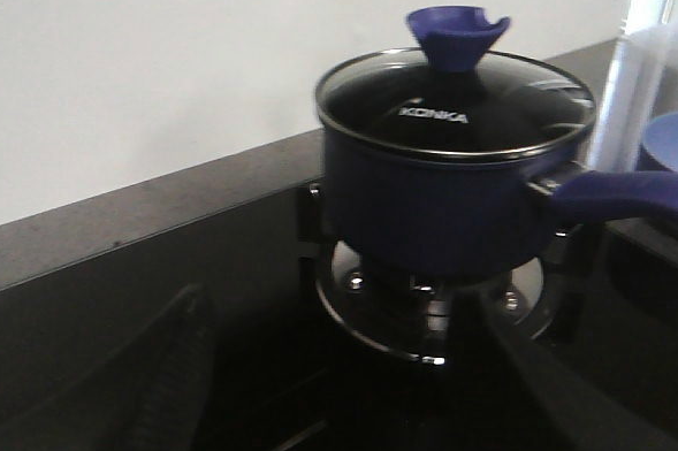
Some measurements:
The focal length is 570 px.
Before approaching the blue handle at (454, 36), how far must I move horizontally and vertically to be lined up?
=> right by 6.8 cm, up by 2.9 cm
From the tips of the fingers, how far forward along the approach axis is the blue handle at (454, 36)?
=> 21.5 cm
